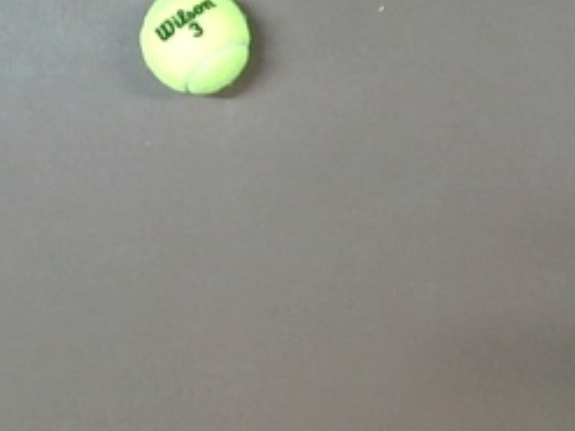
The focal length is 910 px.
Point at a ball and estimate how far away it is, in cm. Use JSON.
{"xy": [196, 38], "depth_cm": 55.2}
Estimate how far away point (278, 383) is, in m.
0.64
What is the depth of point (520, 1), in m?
0.60
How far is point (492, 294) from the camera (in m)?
0.63
